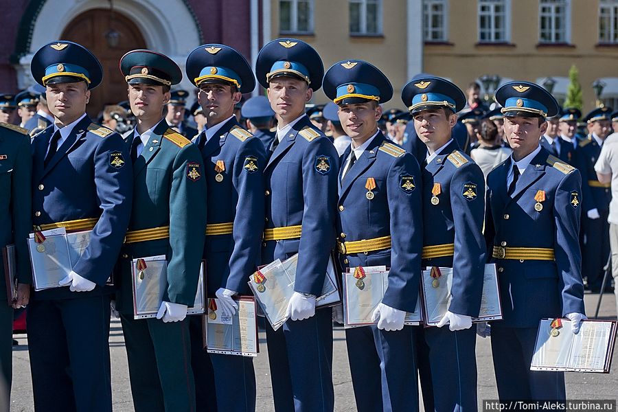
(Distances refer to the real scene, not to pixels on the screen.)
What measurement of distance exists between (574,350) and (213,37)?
28.9 meters

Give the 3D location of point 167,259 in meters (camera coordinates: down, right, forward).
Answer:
(0.30, -0.78, 9.32)

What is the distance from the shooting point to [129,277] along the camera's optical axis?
9426 millimetres

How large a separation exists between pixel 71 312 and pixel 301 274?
1.32 metres

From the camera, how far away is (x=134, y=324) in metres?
9.54

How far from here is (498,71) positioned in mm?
45592

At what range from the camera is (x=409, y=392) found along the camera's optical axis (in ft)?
29.9

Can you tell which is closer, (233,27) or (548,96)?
(548,96)

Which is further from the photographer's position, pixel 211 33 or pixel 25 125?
pixel 211 33

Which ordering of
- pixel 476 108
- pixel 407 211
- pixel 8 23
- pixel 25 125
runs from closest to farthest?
pixel 407 211, pixel 25 125, pixel 476 108, pixel 8 23

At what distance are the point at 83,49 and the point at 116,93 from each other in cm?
2669

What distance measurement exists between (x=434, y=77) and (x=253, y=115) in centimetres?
832

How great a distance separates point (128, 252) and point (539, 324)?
7.58 ft

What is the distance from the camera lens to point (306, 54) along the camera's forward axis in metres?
9.65

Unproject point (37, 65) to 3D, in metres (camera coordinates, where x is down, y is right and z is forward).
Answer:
(-0.82, -1.58, 9.82)

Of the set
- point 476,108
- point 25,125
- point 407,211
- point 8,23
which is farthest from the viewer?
point 8,23

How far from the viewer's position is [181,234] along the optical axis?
918 centimetres

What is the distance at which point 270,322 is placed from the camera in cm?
914

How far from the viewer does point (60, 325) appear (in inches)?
373

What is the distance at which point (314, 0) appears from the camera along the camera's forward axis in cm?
4163

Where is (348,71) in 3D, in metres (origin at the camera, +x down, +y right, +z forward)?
(-0.75, 0.22, 9.46)

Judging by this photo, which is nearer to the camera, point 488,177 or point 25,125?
point 488,177

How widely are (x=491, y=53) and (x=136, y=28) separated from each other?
1256 centimetres
